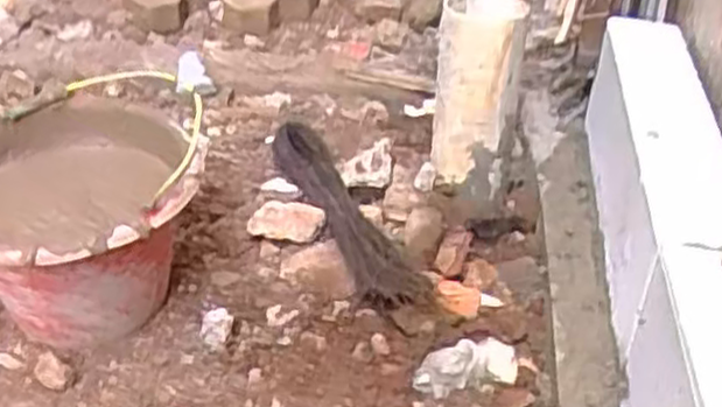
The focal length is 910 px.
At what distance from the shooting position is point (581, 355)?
105.7 centimetres

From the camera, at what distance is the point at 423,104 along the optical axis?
1.645 m

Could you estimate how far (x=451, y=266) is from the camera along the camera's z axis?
123.4cm

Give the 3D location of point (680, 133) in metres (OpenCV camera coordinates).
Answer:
(0.372, -0.082, 1.074)

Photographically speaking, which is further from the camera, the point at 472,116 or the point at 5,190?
the point at 472,116

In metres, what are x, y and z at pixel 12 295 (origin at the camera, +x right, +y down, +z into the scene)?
(-0.392, 0.104, 1.000)

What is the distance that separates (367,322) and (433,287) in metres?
0.101

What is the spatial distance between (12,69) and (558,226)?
3.617 feet

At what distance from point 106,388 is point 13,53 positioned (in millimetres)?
1044

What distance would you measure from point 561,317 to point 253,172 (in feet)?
1.777

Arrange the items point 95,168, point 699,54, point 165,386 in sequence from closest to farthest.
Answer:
point 165,386 → point 95,168 → point 699,54

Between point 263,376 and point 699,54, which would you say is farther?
point 699,54

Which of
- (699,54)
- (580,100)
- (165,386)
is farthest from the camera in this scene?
(580,100)

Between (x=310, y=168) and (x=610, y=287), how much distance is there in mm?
517

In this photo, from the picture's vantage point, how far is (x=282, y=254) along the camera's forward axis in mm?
1216

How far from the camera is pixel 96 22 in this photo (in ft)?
6.539

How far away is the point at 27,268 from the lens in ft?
3.003

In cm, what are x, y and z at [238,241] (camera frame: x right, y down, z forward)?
(-17.1, 5.4, 125.6)

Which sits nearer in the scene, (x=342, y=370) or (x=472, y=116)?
(x=342, y=370)

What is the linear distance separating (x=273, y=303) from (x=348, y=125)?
55.5cm

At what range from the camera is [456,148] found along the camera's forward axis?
53.76 inches

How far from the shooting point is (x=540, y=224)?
1345 mm

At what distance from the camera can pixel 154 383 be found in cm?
101.3
